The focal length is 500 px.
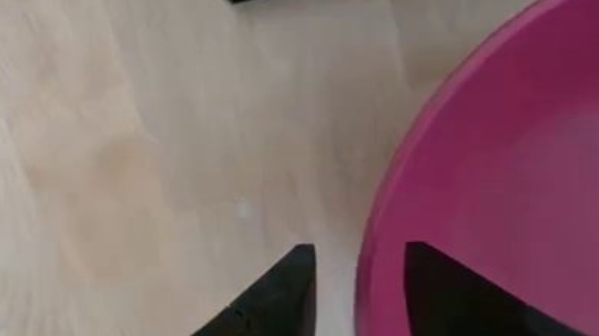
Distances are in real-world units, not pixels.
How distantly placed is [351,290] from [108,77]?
117 millimetres

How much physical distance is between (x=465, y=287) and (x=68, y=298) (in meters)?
0.163

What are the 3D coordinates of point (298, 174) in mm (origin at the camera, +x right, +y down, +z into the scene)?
(0, 3, 180)

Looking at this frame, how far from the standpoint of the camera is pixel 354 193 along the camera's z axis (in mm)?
180

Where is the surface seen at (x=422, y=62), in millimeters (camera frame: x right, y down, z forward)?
(42, -36, 172)

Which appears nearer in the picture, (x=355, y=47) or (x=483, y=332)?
(x=483, y=332)

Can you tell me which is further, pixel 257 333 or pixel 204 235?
pixel 204 235

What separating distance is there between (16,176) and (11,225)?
19 mm

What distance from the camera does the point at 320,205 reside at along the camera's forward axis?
0.181m

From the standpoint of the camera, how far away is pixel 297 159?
0.588ft

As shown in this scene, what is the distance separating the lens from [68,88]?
0.587ft

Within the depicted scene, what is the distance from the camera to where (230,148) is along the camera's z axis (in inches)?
7.08

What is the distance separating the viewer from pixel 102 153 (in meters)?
0.182

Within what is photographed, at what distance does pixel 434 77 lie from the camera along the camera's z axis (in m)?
0.173

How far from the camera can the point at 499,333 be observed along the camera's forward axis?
65mm

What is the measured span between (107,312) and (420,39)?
0.505 ft

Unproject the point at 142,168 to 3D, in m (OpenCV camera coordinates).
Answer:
(-0.057, 0.000, 0.182)

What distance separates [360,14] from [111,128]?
97mm

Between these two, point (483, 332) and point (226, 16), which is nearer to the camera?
point (483, 332)

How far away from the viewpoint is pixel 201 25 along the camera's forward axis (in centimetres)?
17.4

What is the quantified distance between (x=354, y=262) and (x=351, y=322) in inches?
0.94
